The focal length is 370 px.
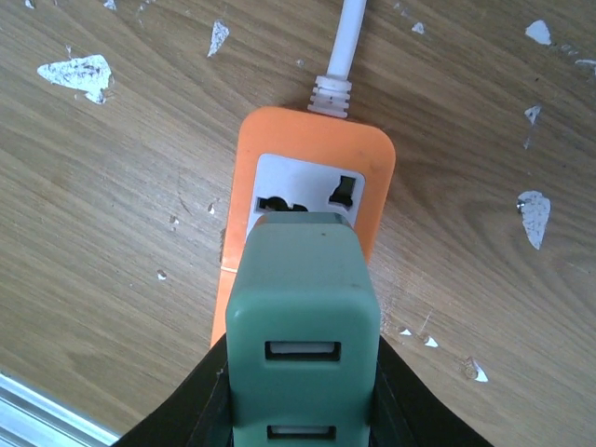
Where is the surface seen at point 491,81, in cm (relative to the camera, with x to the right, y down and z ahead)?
(6.6, -5.0, 12.5)

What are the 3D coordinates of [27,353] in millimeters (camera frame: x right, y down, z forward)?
(-146, 69, 194)

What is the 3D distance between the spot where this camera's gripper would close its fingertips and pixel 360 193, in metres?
0.049

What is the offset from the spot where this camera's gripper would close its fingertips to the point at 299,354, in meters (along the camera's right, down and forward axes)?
(0.000, -0.008, -0.027)

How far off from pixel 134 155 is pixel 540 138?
15.7 cm

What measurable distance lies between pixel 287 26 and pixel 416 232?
9.1 centimetres

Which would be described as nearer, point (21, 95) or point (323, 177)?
point (323, 177)

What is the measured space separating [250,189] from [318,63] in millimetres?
56

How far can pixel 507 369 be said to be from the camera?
0.155m

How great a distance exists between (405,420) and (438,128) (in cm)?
10.5

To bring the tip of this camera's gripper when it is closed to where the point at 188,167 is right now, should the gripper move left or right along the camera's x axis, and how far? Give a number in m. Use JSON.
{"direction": "left", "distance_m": 0.046}

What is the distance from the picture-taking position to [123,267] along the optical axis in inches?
6.65

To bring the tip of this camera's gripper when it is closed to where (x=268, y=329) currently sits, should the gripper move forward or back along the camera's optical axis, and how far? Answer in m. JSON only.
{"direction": "back", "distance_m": 0.030}

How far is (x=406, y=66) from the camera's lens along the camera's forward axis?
0.128 m

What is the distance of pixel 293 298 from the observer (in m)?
0.064

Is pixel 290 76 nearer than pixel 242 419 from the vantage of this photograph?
No

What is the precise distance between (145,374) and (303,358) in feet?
0.495

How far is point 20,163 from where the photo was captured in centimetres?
16.2

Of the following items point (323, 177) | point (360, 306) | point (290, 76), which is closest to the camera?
point (360, 306)

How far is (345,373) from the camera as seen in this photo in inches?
2.68

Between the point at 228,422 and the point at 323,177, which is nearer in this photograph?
the point at 228,422

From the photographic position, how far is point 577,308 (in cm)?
14.3

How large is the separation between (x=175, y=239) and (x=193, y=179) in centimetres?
2.9

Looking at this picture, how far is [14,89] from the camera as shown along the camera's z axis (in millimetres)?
152

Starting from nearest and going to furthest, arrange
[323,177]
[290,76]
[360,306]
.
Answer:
[360,306] → [323,177] → [290,76]

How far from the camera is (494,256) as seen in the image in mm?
142

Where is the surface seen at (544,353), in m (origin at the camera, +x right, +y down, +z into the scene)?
(0.102, 0.054, 0.150)
